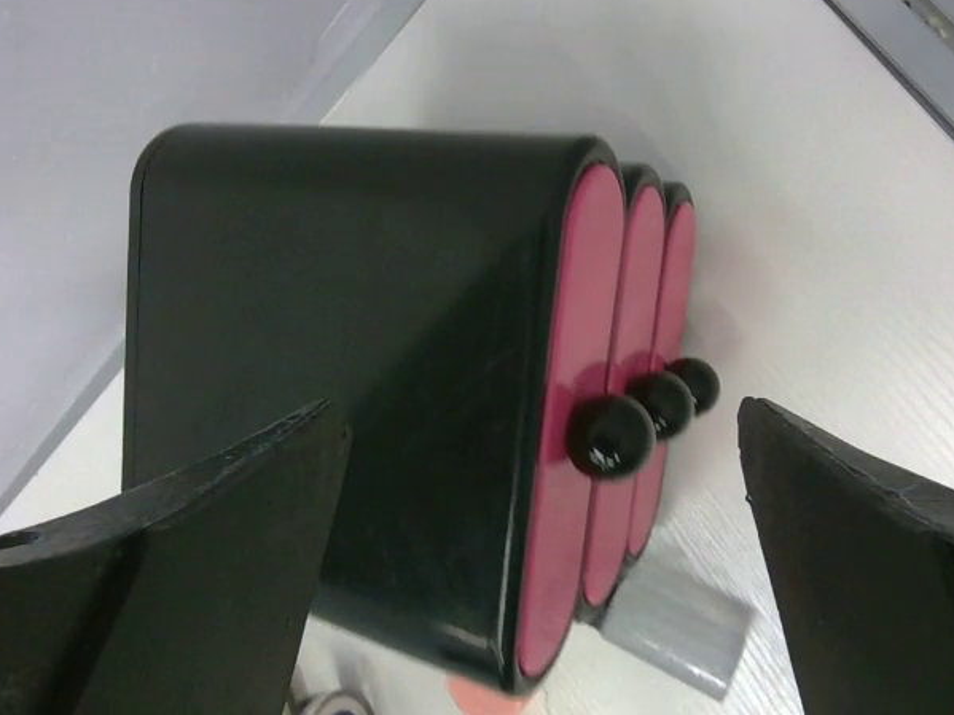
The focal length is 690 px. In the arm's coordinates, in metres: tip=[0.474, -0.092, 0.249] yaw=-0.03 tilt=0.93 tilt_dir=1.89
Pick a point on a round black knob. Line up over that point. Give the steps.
Round black knob: pixel (610, 432)
Spot straight below the gripper: (730, 353)
Error right in the image ≈ -0.011 m
Error up in the image ≈ -0.018 m
Image right, in the arm's axes = (cos(yaw), sin(yaw)) = (cos(-0.03), sin(-0.03)) = (1.000, -0.030)
Image up, in the arm's axes = (-sin(yaw), cos(yaw)) = (0.030, 1.000)
Move = error right · image right + error up · image up = -0.011 · (1.000, -0.030) + (-0.018) · (0.030, 1.000) = (-0.012, -0.018) m
Target = tip + move = (0.474, -0.092) + (-0.012, -0.018) = (0.462, -0.110) m
Length of the move = √((-0.012)² + (-0.018)²) = 0.022 m
Already lined up (within 0.02 m)? 0.022 ≥ 0.02, so no
